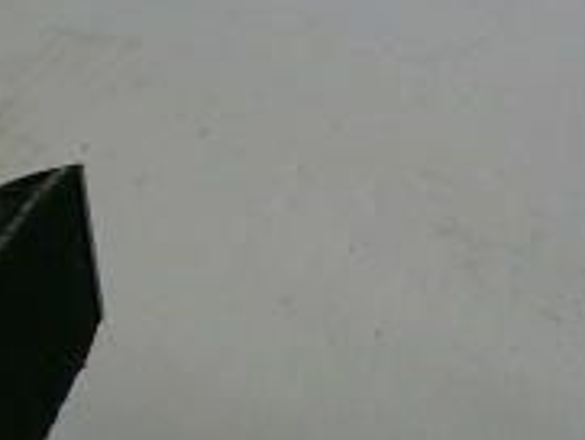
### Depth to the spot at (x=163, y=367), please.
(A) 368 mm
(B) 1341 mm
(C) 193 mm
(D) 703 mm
C

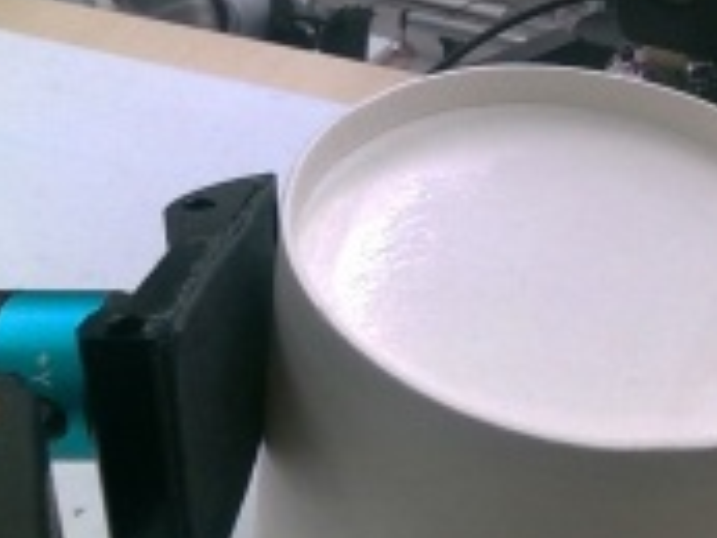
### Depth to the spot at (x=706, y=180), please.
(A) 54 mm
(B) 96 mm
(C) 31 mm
B

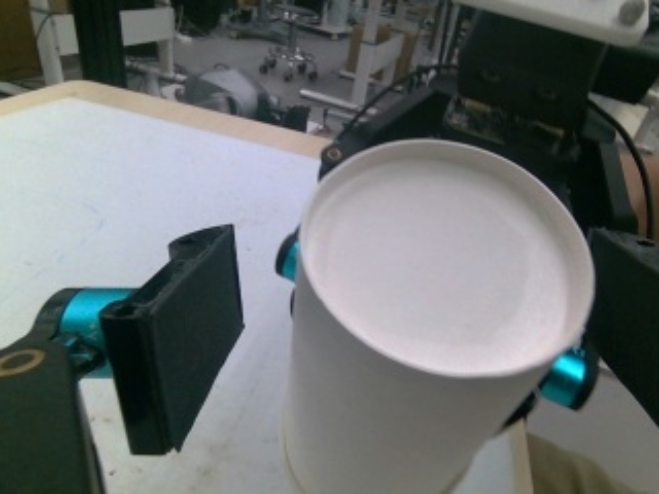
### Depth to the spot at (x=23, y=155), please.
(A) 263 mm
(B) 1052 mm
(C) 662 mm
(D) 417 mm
D

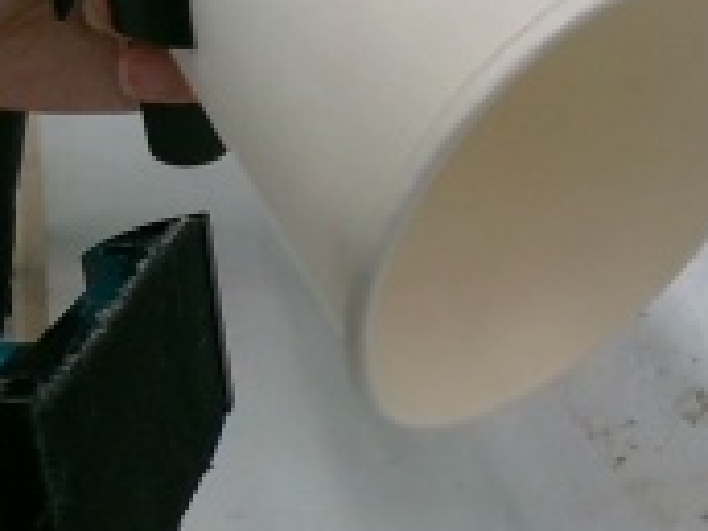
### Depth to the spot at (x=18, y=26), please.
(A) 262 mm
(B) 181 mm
A

